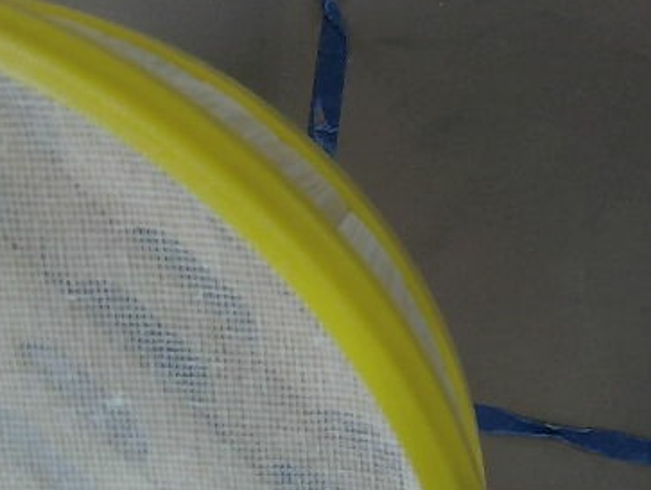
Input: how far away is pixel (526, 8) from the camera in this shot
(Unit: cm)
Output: 26.2 cm
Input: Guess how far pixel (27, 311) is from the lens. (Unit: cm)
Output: 18.8 cm
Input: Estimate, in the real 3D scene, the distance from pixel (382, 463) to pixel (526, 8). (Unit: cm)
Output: 16.2 cm
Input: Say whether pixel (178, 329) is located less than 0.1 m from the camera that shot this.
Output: no
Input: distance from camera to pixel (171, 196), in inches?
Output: 6.5 in
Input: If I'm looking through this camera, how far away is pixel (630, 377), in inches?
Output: 10.4 in
